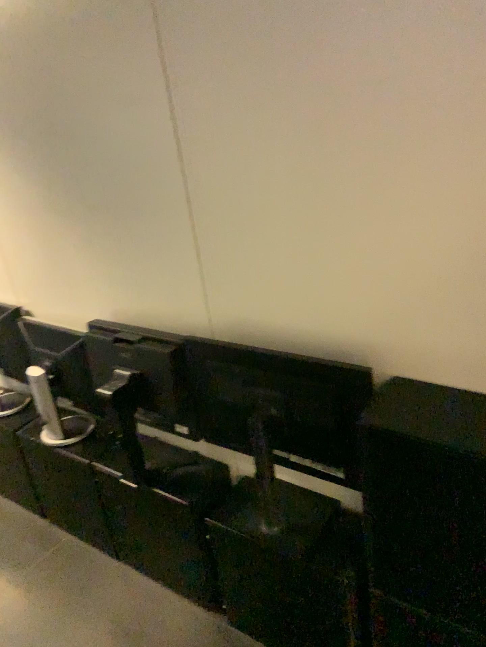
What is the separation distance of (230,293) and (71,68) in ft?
2.52

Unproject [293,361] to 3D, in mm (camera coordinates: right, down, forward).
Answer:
(133, 116, 1389)

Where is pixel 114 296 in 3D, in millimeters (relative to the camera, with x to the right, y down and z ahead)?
(-427, -69, 1798)

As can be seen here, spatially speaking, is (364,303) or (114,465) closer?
(364,303)

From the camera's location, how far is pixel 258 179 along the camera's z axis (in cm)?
128

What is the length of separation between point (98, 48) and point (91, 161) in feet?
1.04

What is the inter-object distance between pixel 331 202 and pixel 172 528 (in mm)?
1170

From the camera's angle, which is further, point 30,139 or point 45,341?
point 45,341

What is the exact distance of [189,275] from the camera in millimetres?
1544

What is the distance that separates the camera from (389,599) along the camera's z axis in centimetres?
128

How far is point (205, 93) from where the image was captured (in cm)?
127

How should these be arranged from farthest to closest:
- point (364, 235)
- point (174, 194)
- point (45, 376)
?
point (45, 376)
point (174, 194)
point (364, 235)

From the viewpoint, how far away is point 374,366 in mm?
1294

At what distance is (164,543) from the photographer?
72.9 inches

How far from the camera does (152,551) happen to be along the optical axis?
6.33ft

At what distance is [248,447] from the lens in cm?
150

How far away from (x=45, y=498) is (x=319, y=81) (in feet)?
6.69

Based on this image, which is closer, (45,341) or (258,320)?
(258,320)

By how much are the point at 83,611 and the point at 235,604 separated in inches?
21.8

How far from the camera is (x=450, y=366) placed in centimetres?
117

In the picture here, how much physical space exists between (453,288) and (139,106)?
35.7 inches

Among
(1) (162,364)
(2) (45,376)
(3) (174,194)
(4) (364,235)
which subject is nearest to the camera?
(4) (364,235)

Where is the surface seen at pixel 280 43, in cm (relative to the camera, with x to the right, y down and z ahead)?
(8, -56, 111)
